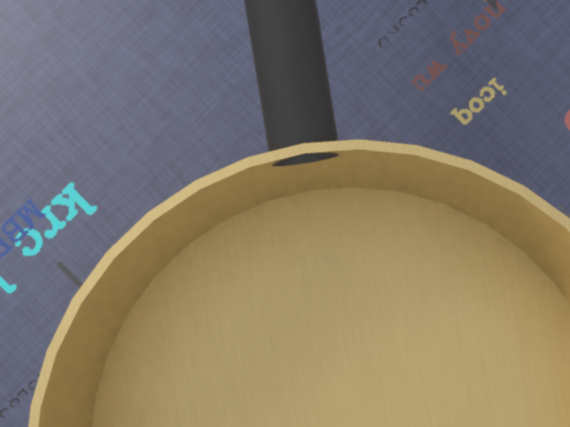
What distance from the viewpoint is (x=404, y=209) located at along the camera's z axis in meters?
0.700

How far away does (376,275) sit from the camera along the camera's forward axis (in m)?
0.698

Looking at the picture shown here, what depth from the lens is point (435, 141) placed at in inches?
27.76

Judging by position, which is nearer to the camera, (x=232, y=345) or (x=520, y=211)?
(x=520, y=211)

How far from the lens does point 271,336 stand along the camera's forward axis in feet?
2.290

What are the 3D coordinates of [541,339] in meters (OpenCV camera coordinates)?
(0.092, 0.045, 0.695)

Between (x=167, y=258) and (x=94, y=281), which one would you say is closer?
(x=94, y=281)

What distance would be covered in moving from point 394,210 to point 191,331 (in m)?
0.085

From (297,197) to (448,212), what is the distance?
0.179 ft

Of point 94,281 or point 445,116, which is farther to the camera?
point 445,116

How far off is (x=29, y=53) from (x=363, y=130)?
126 millimetres

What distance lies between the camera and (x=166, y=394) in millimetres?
698

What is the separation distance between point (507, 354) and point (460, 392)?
2.2cm

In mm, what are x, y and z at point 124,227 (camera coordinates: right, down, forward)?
(-59, 5, 706)

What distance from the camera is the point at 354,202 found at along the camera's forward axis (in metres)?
0.700

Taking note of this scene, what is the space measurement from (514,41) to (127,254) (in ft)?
0.601

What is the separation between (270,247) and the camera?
27.56 inches

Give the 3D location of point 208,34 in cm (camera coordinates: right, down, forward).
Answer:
(-2.8, -6.6, 71.0)

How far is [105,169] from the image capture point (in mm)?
708

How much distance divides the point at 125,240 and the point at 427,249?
0.484 feet

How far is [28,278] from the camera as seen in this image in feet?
2.315
